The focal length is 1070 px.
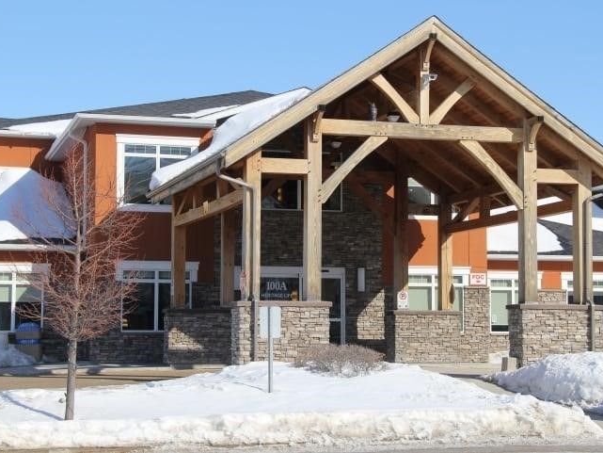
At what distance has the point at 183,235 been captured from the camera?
27.3 m

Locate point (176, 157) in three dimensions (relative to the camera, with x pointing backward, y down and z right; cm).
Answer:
(-2876, -185, -337)

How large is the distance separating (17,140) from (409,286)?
1251 cm

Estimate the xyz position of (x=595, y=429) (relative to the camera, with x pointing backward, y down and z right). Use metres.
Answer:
(-14.97, 2.85, 4.14)

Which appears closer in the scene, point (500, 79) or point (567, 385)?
point (567, 385)

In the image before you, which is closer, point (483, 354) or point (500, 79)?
point (500, 79)

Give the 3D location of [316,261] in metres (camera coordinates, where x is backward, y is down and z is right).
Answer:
(-21.34, 0.70, 0.30)

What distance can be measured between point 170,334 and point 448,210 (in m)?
8.48

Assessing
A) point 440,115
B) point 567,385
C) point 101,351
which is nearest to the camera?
point 567,385

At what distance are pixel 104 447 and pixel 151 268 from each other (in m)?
14.9

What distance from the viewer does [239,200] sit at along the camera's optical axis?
865 inches

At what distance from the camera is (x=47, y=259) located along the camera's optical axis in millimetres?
26845

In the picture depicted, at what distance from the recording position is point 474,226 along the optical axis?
91.2ft

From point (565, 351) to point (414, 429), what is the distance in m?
9.42

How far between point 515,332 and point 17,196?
1488cm

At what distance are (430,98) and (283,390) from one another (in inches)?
401

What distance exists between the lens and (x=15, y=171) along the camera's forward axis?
1252 inches

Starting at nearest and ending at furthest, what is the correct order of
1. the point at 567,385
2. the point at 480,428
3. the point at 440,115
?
the point at 480,428 < the point at 567,385 < the point at 440,115

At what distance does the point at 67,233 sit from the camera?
90.5ft

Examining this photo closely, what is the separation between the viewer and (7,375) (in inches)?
965

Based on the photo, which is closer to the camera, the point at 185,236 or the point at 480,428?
the point at 480,428

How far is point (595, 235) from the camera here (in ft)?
113

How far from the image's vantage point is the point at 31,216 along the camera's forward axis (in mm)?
29353
